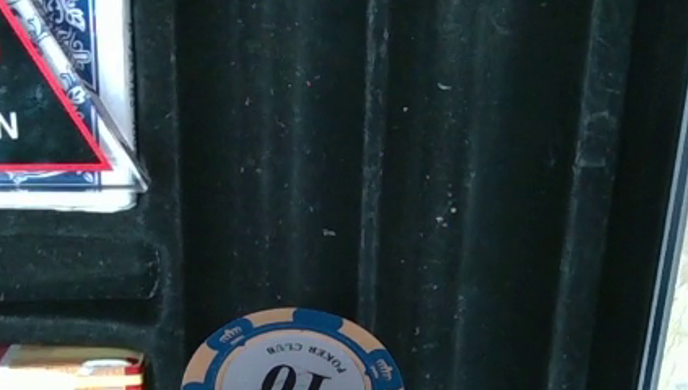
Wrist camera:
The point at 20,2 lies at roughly 5 inches from the camera.
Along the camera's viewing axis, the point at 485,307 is 7 inches out.
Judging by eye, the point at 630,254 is 6 inches from the camera.
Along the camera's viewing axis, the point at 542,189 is 7 inches out.
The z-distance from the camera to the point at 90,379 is 6 inches.
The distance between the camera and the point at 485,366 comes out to 8 inches.
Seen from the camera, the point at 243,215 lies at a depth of 7 inches.
